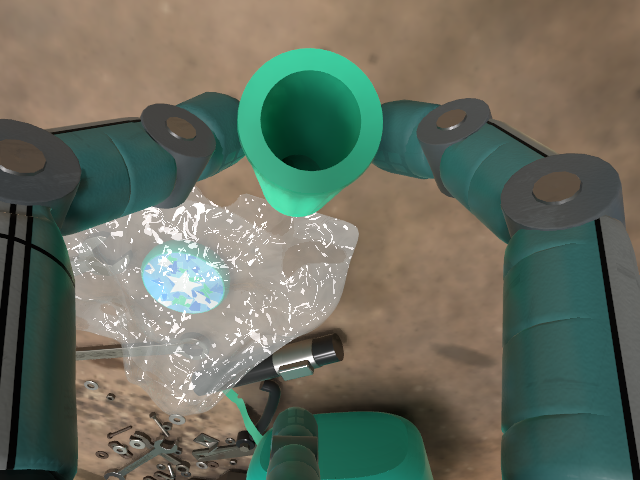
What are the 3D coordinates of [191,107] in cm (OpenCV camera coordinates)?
(-2.9, -3.0, 10.7)

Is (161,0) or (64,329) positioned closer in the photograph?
(64,329)

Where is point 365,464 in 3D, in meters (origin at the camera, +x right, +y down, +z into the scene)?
(0.039, 0.195, 0.418)

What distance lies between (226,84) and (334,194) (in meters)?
0.183

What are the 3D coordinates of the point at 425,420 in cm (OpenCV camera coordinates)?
(11.1, 19.1, 50.8)

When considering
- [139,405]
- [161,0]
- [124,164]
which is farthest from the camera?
[139,405]

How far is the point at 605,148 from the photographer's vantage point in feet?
1.033

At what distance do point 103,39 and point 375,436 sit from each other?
1.286 ft

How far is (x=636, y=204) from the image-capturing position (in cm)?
33.8

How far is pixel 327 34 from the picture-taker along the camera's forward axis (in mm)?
284

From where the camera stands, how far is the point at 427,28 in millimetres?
279

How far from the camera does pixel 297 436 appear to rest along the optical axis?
0.175 meters

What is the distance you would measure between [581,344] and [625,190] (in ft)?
1.084

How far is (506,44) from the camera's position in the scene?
0.281 m

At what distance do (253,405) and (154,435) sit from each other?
14.2 centimetres

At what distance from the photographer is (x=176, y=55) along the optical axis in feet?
0.977

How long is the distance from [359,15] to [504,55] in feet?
0.292

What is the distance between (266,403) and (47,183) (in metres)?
0.462

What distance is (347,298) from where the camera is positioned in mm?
411

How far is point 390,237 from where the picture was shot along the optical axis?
36.9 centimetres

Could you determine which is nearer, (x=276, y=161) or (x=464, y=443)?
(x=276, y=161)

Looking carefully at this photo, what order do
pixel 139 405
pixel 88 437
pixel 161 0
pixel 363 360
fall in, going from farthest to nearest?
pixel 88 437
pixel 139 405
pixel 363 360
pixel 161 0

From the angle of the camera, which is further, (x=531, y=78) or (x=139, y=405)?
(x=139, y=405)
